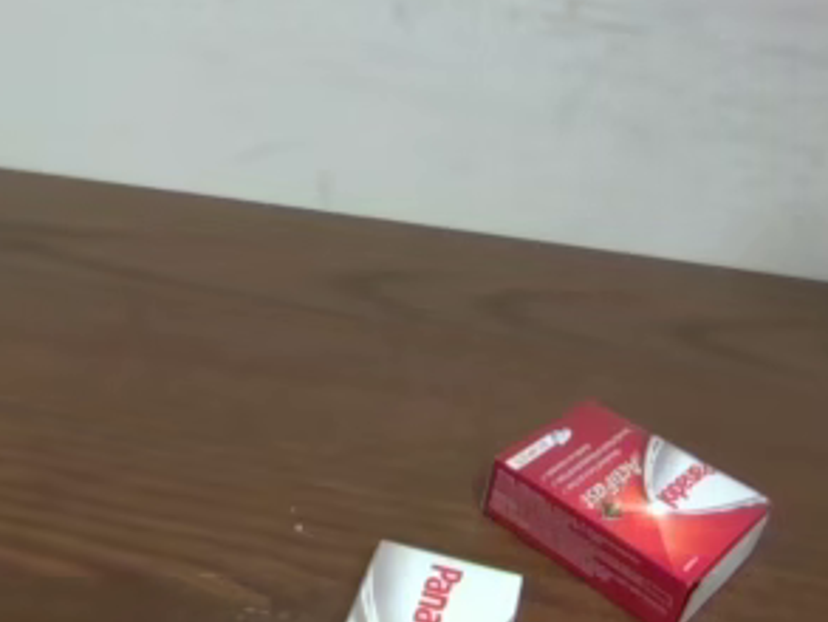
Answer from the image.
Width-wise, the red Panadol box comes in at 0.088 metres.
